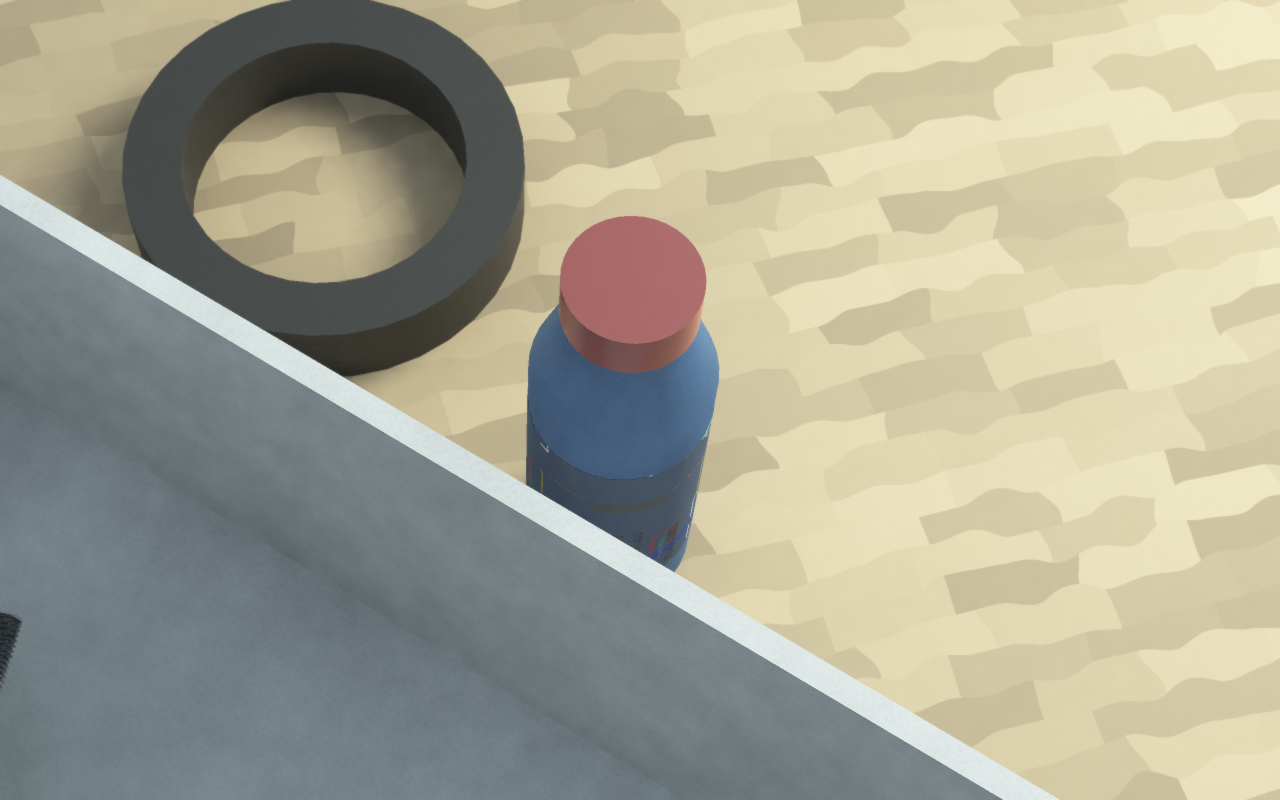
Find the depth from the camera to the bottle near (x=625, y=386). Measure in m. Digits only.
0.442

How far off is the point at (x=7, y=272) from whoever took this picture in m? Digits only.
0.478

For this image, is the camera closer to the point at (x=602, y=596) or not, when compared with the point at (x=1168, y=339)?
Yes.

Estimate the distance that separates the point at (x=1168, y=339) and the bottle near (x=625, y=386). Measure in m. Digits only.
0.205

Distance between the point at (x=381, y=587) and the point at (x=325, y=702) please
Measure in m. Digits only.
0.034

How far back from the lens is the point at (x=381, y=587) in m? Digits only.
0.513

